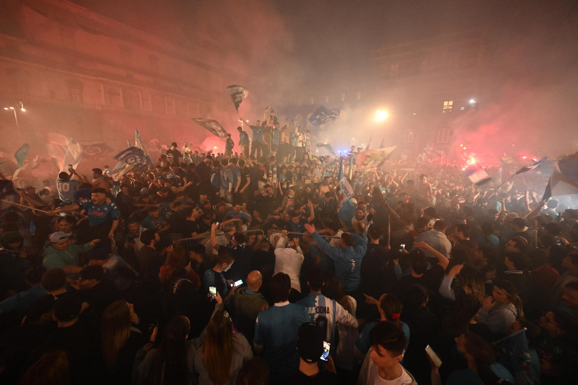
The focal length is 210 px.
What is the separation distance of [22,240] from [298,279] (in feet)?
17.5

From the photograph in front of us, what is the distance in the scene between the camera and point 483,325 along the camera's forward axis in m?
2.73

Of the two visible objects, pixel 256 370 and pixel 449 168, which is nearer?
pixel 256 370

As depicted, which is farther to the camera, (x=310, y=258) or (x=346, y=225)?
(x=346, y=225)

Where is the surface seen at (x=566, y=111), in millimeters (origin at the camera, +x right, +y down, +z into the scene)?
(44365, -13047, 34125)

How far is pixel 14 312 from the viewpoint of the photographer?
2.86m

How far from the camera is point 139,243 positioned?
505cm

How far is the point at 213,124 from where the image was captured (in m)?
11.6

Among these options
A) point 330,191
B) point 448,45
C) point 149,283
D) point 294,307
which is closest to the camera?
point 294,307

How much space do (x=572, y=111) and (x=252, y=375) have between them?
56889mm

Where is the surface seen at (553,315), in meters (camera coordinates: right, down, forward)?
(3.26, 1.52, 2.63)

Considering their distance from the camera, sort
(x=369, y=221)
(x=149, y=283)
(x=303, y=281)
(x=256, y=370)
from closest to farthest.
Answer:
(x=256, y=370) < (x=149, y=283) < (x=303, y=281) < (x=369, y=221)

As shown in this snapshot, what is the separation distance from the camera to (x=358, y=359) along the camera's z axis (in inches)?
123

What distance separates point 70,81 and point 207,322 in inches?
1601

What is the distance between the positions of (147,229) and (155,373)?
3297 mm

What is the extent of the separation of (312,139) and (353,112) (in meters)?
25.1

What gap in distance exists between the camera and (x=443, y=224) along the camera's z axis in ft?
16.8

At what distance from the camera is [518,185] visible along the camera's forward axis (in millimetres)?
16875

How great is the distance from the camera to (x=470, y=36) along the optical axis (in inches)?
1658

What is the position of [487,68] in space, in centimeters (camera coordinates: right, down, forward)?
(3831, -2404, 4112)

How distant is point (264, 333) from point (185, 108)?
4498 cm

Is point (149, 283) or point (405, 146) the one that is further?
point (405, 146)

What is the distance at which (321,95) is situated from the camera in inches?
2430
